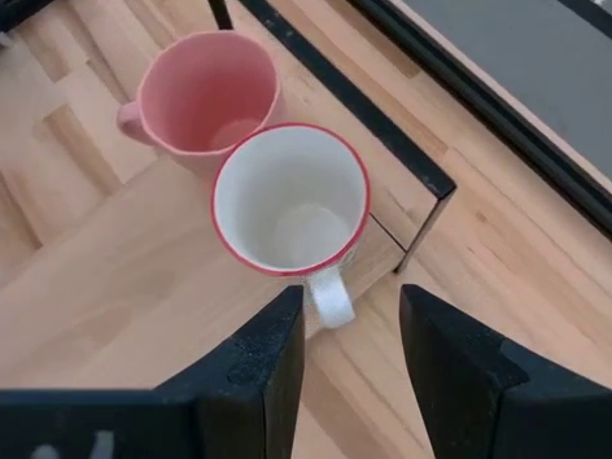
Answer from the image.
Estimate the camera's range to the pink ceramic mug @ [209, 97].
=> 29 centimeters.
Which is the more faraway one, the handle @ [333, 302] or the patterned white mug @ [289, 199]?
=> The patterned white mug.
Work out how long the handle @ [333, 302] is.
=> 3 centimeters.
